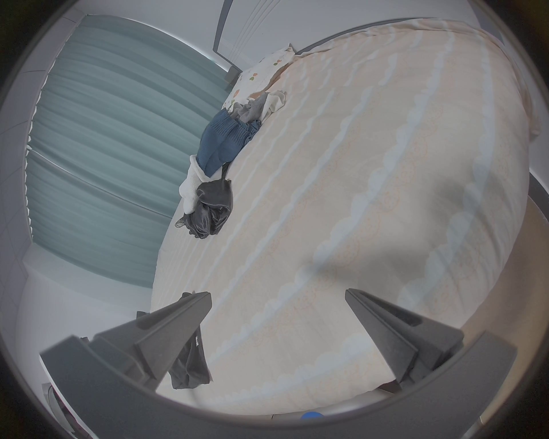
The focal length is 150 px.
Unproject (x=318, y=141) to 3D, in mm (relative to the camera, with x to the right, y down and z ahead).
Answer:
(62, -108, 187)

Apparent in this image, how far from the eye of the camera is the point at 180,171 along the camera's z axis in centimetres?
138.6

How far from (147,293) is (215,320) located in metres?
2.90

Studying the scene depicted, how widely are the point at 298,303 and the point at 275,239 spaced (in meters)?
0.08

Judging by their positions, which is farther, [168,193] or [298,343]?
[168,193]

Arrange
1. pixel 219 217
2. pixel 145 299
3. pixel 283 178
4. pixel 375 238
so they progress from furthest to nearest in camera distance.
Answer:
1. pixel 145 299
2. pixel 219 217
3. pixel 283 178
4. pixel 375 238

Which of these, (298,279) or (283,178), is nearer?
(298,279)

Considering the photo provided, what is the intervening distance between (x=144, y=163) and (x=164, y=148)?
0.859ft

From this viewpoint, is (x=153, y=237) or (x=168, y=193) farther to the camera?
(x=153, y=237)

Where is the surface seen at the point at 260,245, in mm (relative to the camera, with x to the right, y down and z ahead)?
(-18, 35, 202)

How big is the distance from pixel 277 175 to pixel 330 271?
0.550 feet

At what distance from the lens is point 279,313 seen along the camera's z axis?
0.464 feet

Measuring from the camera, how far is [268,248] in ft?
0.62

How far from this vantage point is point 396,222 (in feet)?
0.30

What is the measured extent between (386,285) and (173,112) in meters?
1.77

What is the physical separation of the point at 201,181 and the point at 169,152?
134.4 centimetres

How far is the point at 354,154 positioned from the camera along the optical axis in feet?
0.45

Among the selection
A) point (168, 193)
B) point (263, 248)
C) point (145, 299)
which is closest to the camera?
point (263, 248)

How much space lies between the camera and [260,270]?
7.31 inches

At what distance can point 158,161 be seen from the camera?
4.018ft

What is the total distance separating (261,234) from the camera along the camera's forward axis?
208mm

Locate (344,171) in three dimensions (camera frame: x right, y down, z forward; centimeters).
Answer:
(7.3, -5.0, 14.3)

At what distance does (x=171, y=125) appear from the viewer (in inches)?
43.58
